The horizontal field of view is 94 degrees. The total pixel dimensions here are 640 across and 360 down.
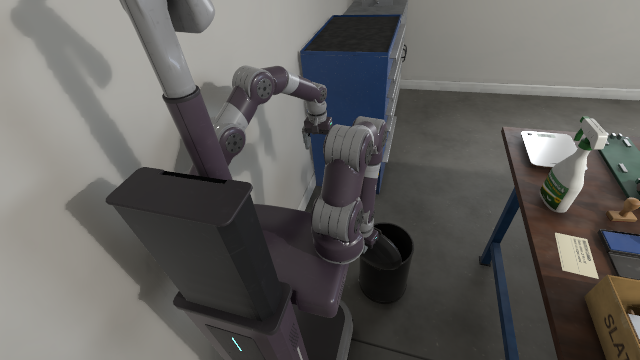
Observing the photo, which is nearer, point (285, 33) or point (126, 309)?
point (126, 309)

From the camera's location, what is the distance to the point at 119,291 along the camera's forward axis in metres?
0.739

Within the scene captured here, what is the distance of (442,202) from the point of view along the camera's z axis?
2.010 m

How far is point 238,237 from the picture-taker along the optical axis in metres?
0.444

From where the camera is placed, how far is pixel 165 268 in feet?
1.866

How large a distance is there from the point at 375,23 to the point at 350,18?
8.47 inches

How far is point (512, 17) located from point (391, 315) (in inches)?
105.28

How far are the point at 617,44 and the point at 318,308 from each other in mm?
3389

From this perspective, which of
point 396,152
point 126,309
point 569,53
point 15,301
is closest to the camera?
point 15,301

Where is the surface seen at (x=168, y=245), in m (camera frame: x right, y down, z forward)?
(-0.249, 0.108, 0.496)

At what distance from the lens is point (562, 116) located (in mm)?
2632

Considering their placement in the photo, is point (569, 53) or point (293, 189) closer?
point (293, 189)

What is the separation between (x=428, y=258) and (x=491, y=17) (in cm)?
225.7

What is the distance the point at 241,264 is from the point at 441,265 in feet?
4.821

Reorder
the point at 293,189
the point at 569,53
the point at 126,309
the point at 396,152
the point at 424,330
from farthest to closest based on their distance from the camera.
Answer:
the point at 569,53 > the point at 396,152 > the point at 293,189 > the point at 424,330 > the point at 126,309

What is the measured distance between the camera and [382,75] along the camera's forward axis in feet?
5.076

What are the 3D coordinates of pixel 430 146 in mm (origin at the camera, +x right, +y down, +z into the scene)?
(903, -274, 2470)

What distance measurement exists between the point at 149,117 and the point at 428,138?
2253 millimetres

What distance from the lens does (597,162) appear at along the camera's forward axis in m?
1.055

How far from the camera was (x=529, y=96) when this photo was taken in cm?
292.7

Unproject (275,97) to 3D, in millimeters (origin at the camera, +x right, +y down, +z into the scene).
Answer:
(-210, -390, 1428)

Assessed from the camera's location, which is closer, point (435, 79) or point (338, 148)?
point (338, 148)

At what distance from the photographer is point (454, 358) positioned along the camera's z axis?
133.1 cm
